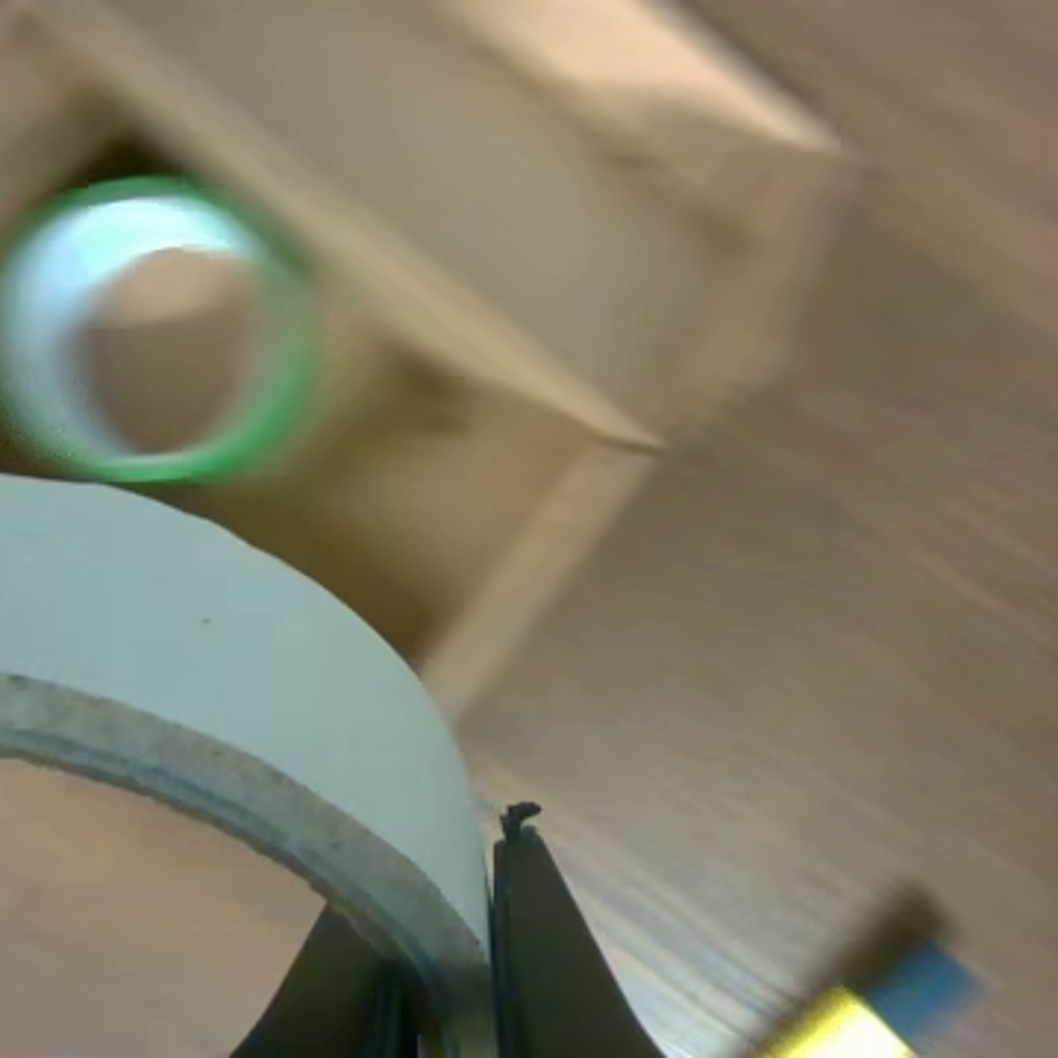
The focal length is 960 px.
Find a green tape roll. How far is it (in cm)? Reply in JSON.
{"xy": [133, 218], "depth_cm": 29.9}
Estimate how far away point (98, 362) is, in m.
0.333
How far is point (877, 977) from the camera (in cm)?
33.7
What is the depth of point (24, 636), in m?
0.061
